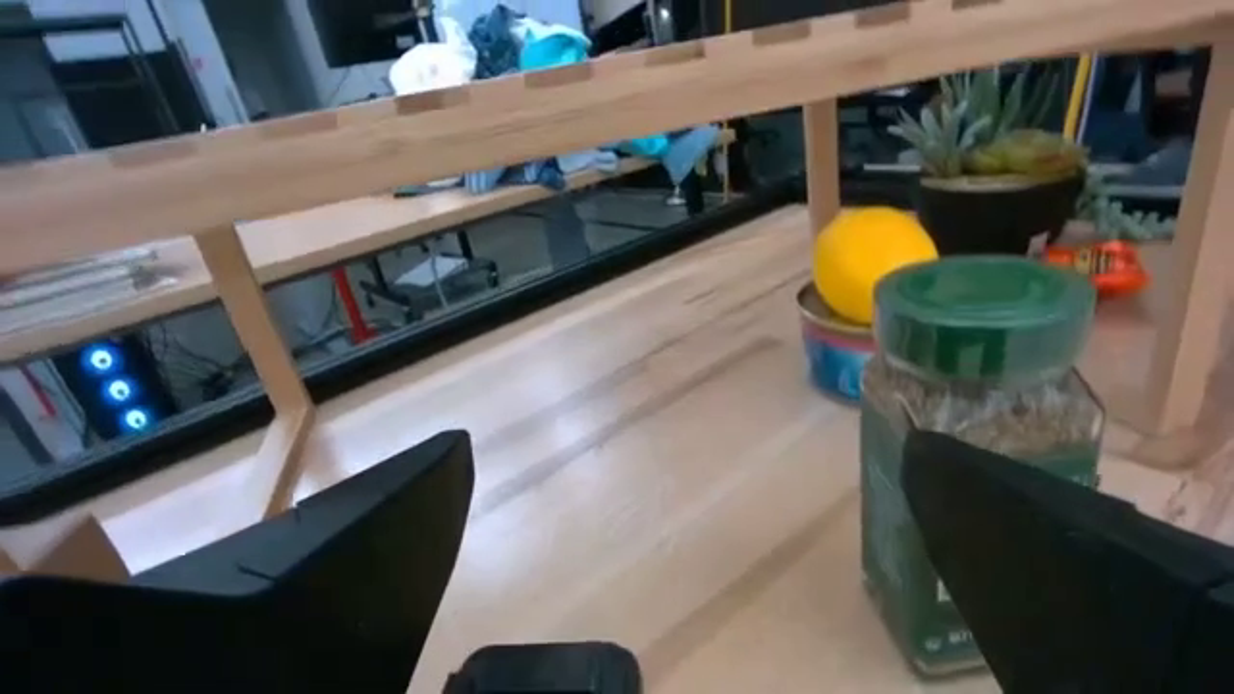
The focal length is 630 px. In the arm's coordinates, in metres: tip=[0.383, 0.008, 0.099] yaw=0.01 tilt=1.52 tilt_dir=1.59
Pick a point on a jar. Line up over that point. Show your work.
Jar: pixel (984, 317)
Spot straight below the gripper: below the picture
Gap right in the picture ≈ 0.068 m
Gap up in the picture ≈ 0.031 m
Picture right, in the arm's axes = (cos(yaw), sin(yaw)) = (cos(0.01), sin(0.01)) = (1.000, 0.010)
Picture up, in the arm's axes = (-sin(yaw), cos(yaw)) = (-0.010, 1.000)
Move = gap right × picture right + gap up × picture up = 0.068 × (1.000, 0.010) + 0.031 × (-0.010, 1.000) = (0.068, 0.032) m
New position = tip + move = (0.383, 0.008) + (0.068, 0.032) = (0.451, 0.040) m
Distance to move = √(0.068² + 0.032²) = 0.075 m
Already lined up (within 0.02 m)? 0.075 ≥ 0.02, so no
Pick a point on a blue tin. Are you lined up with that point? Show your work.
Blue tin: pixel (837, 340)
Spot straight below the gripper: below the picture
Gap right in the picture ≈ 0.083 m
Gap up in the picture ≈ 0.176 m
Picture right, in the arm's axes = (cos(yaw), sin(yaw)) = (cos(0.01), sin(0.01)) = (1.000, 0.010)
Picture up, in the arm's axes = (-sin(yaw), cos(yaw)) = (-0.010, 1.000)
Move = gap right × picture right + gap up × picture up = 0.083 × (1.000, 0.010) + 0.176 × (-0.010, 1.000) = (0.081, 0.177) m
New position = tip + move = (0.383, 0.008) + (0.081, 0.177) = (0.464, 0.185) m
Distance to move = √(0.081² + 0.177²) = 0.195 m
Lined up (within 0.02 m)? 0.195 ≥ 0.02, so no
